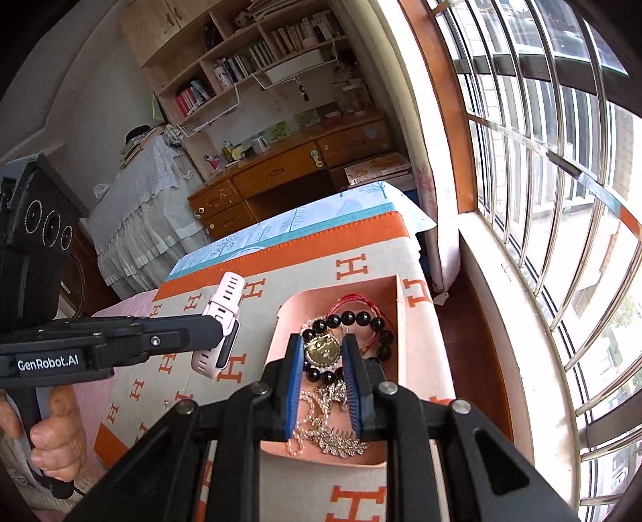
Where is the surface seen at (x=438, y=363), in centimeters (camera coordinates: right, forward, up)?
(10.9, 20.2, -8.1)

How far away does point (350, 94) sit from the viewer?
989mm

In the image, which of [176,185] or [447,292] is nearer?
[447,292]

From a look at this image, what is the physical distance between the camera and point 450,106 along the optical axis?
582mm

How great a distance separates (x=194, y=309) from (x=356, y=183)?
2.249 feet

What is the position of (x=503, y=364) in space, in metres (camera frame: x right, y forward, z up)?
(0.523, 0.529, -0.251)

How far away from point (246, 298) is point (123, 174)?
1855 millimetres

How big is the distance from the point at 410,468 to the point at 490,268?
0.783 m

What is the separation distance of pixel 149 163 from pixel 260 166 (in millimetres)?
861

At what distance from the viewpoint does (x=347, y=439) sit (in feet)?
0.578

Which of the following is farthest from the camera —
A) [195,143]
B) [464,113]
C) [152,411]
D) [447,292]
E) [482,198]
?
[195,143]

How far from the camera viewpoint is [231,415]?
0.206ft

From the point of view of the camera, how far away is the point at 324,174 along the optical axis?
1.190 meters

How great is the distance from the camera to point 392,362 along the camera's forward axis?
0.684 ft

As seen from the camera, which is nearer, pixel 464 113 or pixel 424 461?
pixel 424 461

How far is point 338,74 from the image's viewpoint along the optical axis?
109.1cm

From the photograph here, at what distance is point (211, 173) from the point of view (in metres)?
1.409
